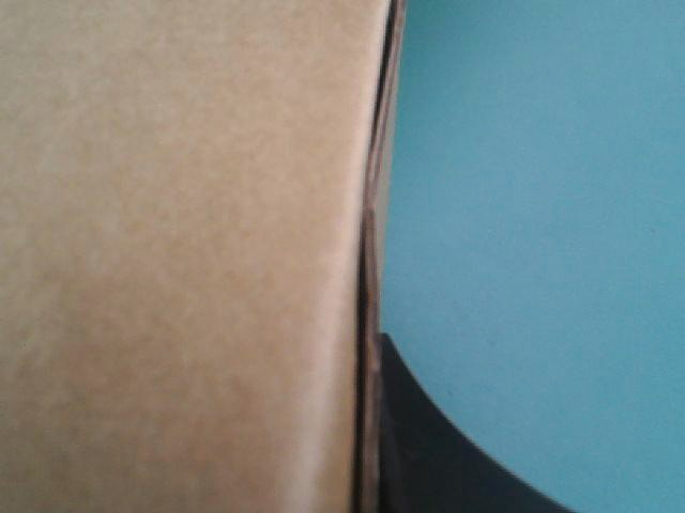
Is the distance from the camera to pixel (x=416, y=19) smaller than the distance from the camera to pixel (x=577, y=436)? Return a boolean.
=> False
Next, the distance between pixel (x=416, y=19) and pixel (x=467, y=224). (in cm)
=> Approx. 14.7 centimetres
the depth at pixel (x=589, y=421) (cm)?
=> Approx. 29.8 centimetres
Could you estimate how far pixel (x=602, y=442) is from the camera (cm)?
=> Approx. 29.6 centimetres
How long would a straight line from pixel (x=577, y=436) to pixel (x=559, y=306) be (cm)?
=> Approx. 7.2 centimetres
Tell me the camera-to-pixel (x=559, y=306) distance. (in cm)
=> Approx. 31.3 centimetres
